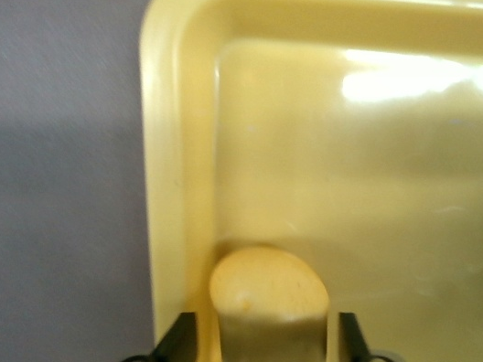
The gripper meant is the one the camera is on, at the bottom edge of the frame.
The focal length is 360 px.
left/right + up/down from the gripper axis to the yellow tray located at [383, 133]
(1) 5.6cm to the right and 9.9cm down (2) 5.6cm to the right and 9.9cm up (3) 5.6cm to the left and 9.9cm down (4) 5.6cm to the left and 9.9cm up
2
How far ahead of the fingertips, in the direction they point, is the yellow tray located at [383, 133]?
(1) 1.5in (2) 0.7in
2
